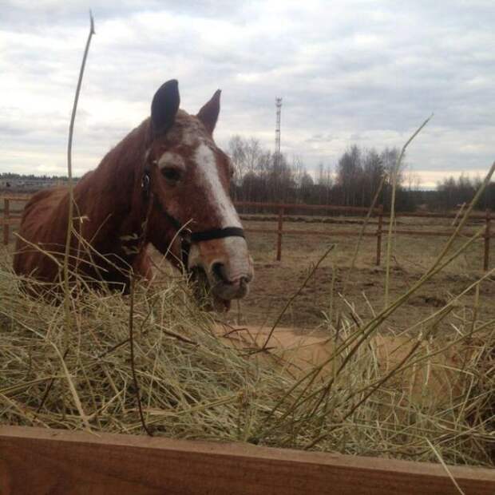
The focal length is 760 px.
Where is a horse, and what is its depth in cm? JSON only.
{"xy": [145, 208], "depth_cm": 278.7}
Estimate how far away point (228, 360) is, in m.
1.79
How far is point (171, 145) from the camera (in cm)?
274.5
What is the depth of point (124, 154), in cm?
293.5
